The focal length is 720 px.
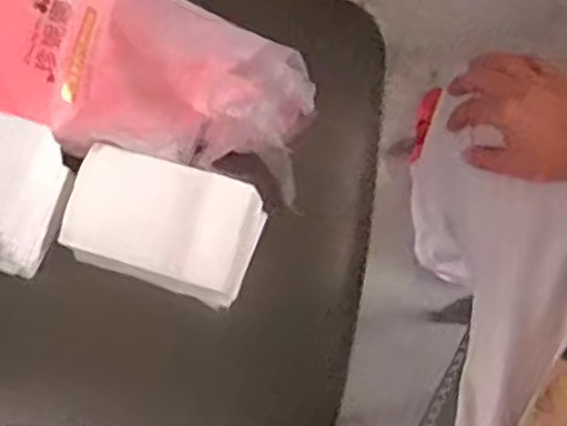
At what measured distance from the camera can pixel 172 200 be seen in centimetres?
58.6

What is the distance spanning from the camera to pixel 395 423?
3.375 ft

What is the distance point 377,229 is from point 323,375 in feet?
1.380

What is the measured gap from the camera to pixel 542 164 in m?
0.583

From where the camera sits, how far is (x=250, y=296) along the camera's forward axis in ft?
2.337

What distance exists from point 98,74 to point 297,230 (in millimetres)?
238

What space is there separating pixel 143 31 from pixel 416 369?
2.139 ft

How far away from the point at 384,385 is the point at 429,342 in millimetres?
93

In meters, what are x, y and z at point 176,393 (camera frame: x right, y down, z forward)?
(-0.101, 0.171, 0.682)

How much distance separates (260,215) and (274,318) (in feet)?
0.452

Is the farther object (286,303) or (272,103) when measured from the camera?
(286,303)

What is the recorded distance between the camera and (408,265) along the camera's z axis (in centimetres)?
108.0

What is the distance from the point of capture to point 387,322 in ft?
3.460

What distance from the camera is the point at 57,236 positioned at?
59.0 centimetres

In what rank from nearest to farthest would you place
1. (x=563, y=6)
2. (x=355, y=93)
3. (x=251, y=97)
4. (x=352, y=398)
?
(x=251, y=97) < (x=355, y=93) < (x=352, y=398) < (x=563, y=6)

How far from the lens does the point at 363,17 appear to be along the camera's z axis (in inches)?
27.70

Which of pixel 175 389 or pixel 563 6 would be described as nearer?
pixel 175 389

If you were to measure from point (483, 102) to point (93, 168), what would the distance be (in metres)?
0.335

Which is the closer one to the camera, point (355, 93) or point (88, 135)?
point (88, 135)

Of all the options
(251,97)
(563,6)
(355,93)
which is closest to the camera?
(251,97)

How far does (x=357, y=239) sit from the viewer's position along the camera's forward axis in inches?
28.08

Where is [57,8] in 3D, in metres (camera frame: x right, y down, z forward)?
(-0.180, -0.163, 0.586)

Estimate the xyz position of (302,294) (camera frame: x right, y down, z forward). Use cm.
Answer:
(1.9, 8.1, 71.5)
